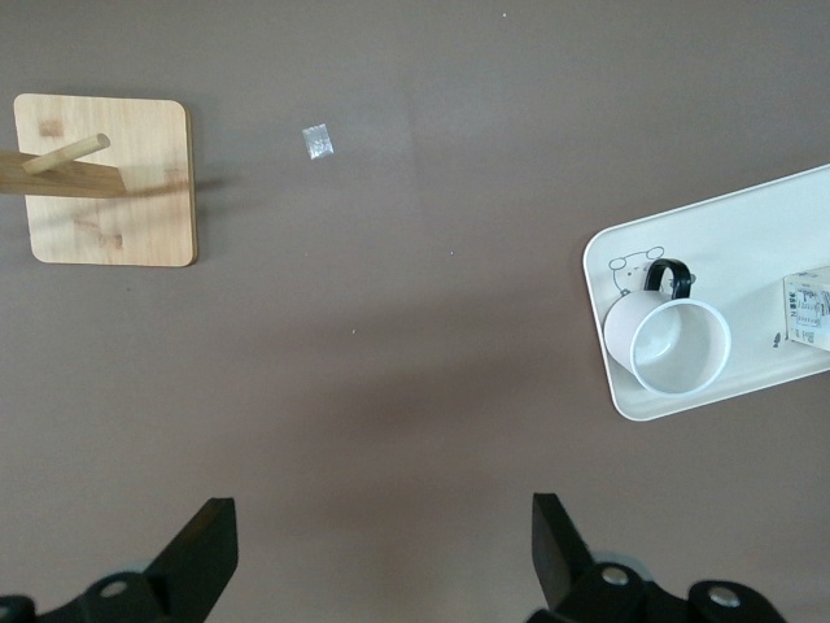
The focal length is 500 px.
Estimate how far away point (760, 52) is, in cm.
48.6
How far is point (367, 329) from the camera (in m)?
0.53
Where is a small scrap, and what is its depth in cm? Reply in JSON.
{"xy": [318, 143], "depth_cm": 49.4}
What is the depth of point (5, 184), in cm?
35.2
